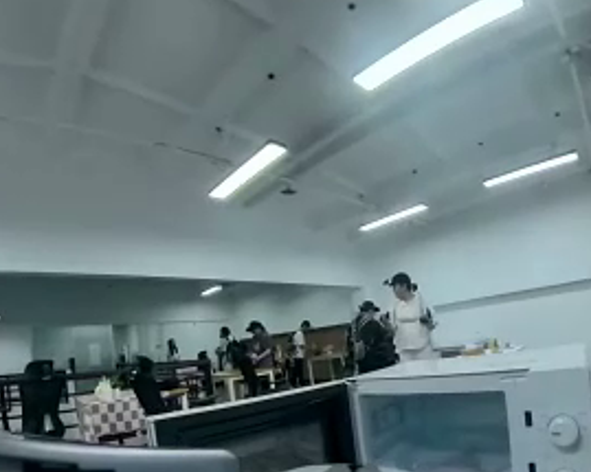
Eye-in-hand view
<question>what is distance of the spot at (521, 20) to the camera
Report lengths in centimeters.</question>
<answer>222.2cm</answer>
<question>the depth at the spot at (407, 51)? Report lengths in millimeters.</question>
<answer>2075mm</answer>
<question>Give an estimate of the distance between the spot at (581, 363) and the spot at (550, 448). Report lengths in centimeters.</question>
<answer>12.7cm</answer>
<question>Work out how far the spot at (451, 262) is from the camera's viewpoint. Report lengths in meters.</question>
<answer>5.056m</answer>
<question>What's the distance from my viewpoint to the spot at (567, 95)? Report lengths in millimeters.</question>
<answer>2905mm</answer>
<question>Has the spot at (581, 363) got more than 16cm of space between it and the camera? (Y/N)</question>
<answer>Y</answer>
